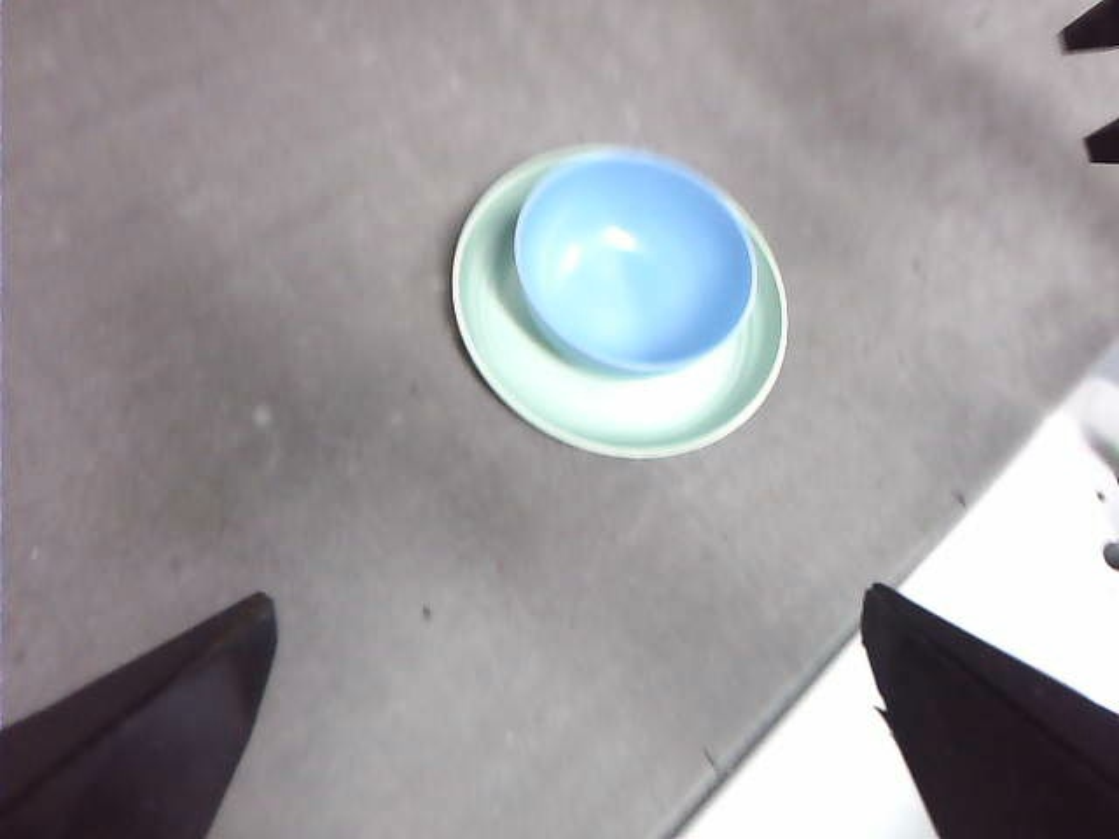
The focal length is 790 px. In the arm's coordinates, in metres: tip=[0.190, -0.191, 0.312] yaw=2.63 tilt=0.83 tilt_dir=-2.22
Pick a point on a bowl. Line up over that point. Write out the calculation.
Bowl: at (632, 245)
Where the gripper would land: (489, 748)
Error right in the image: about 0.074 m
Error up in the image: about 0.288 m
Image right, in the arm's axes = (cos(yaw), sin(yaw)) = (cos(2.63), sin(2.63)) = (-0.872, 0.490)
Image up, in the arm's axes = (-sin(yaw), cos(yaw)) = (-0.490, -0.872)
Move = error right * image right + error up * image up = 0.074 * (-0.872, 0.490) + 0.288 * (-0.490, -0.872) = (-0.206, -0.215) m
Goal = tip + move = (0.190, -0.191) + (-0.206, -0.215) = (-0.016, -0.406) m
Distance to move = sqrt((-0.206)^2 + (-0.215)^2) = 0.298 m
Lined up before moving (within 0.02 m)? 0.298 >= 0.02, so no
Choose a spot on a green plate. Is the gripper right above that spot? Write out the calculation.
Green plate: at (604, 411)
Where the gripper would land: (489, 748)
Error right in the image: about 0.056 m
Error up in the image: about 0.177 m
Image right, in the arm's axes = (cos(yaw), sin(yaw)) = (cos(2.63), sin(2.63)) = (-0.872, 0.490)
Image up, in the arm's axes = (-sin(yaw), cos(yaw)) = (-0.490, -0.872)
Move = error right * image right + error up * image up = 0.056 * (-0.872, 0.490) + 0.177 * (-0.490, -0.872) = (-0.136, -0.127) m
Goal = tip + move = (0.190, -0.191) + (-0.136, -0.127) = (0.054, -0.318) m
Distance to move = sqrt((-0.136)^2 + (-0.127)^2) = 0.186 m
Lined up (within 0.02 m)? 0.186 >= 0.02, so no
